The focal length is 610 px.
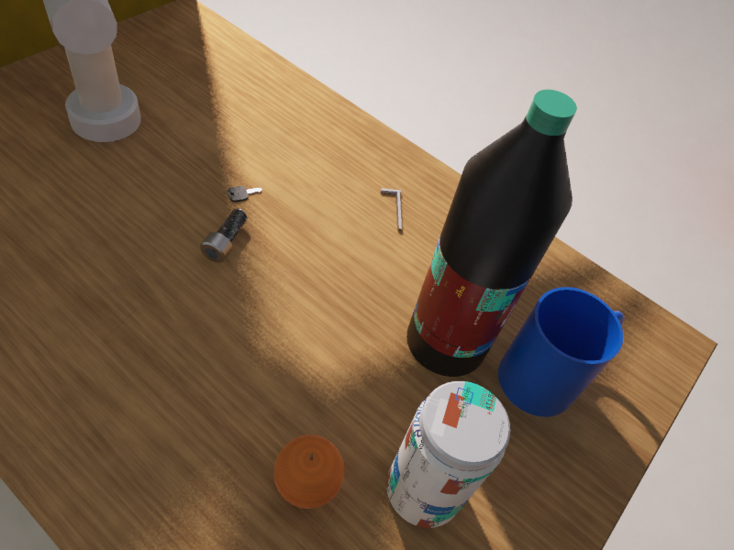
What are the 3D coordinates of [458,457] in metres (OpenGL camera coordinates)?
(0.063, -0.126, -0.424)

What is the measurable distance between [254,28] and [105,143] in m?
1.53

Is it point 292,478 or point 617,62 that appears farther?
point 617,62

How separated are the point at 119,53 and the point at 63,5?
0.863 feet

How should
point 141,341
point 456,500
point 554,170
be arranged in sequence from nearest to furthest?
point 554,170, point 456,500, point 141,341

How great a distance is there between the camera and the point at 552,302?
23.54 inches

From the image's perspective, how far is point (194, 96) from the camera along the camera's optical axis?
0.85 metres

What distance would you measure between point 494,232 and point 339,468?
234 millimetres

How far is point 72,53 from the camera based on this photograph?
691 mm

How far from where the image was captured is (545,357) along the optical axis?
21.81 inches

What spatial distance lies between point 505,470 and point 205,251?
1.260 ft

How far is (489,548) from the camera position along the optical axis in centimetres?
53.7

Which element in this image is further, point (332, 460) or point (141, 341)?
point (141, 341)

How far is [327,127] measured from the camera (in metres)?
0.85

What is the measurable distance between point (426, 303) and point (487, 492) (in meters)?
0.18

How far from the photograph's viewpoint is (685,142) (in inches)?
81.76

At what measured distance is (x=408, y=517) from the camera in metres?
0.53

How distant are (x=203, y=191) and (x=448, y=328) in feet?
1.17

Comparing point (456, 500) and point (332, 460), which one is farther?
point (332, 460)

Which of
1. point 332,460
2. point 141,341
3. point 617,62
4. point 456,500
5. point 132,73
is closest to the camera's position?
point 456,500

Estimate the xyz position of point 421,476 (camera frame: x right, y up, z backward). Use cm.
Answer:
(4.1, -15.1, -46.2)

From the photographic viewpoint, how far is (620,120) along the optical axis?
6.898ft

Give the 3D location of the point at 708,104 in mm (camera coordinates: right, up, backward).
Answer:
(1246, 624, -2241)
